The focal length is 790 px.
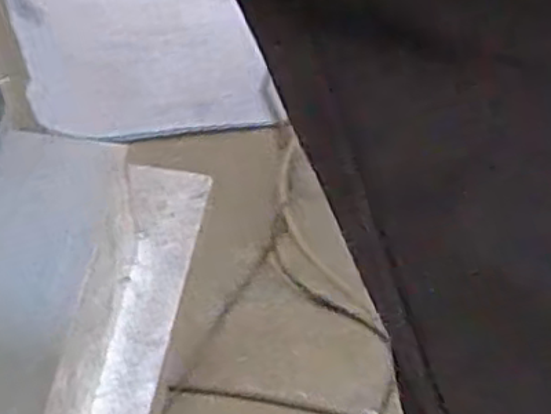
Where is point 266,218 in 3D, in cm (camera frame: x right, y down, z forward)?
(-1.5, 2.3, 136.4)

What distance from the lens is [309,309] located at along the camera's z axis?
1271 millimetres

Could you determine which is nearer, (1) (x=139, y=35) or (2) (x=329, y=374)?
(2) (x=329, y=374)

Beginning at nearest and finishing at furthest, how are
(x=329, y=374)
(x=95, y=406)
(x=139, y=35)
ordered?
(x=95, y=406), (x=329, y=374), (x=139, y=35)

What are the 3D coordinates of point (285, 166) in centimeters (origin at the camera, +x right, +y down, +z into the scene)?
(1.9, -6.7, 139.6)

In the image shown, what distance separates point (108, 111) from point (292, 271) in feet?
1.727

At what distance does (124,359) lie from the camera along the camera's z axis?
1.972ft

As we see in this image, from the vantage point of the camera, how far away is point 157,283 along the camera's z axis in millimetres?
650

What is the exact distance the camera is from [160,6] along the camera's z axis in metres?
1.651

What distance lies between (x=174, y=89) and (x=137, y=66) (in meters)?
0.093

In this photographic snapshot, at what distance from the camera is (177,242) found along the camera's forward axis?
2.226ft

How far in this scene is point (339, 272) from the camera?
127.7cm

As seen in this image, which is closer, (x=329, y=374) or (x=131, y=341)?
(x=131, y=341)

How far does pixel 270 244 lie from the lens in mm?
1337

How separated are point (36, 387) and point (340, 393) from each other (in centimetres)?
76.3

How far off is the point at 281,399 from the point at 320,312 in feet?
0.514

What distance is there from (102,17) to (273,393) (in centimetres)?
88.1

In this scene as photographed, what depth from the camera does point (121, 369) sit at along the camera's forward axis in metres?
0.596

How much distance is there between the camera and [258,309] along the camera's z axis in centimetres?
128.9

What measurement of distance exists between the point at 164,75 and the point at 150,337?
1.050 m

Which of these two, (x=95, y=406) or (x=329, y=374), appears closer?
(x=95, y=406)

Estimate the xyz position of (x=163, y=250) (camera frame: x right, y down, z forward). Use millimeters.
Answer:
(-95, 38, 670)

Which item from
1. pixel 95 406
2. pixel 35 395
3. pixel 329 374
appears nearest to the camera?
pixel 35 395
